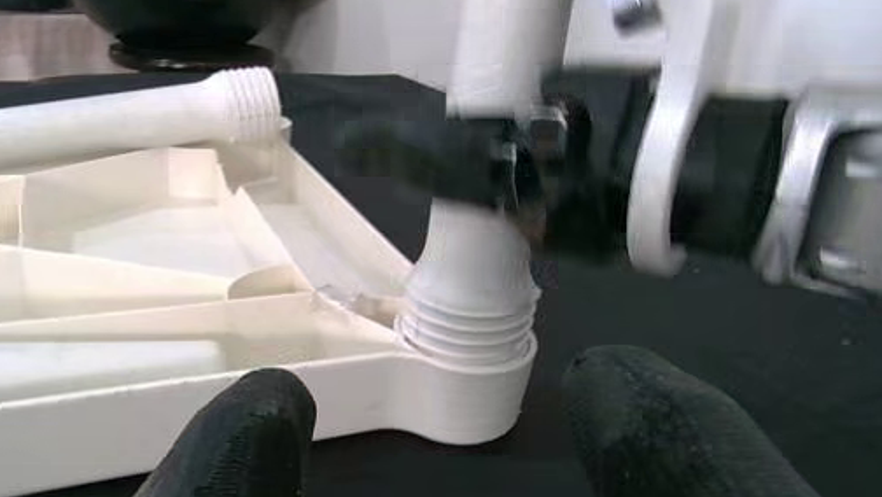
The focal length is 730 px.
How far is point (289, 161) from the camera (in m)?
0.47
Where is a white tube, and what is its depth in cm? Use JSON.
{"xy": [233, 105], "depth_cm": 43.5}
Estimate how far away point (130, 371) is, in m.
0.25
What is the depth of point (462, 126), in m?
0.23
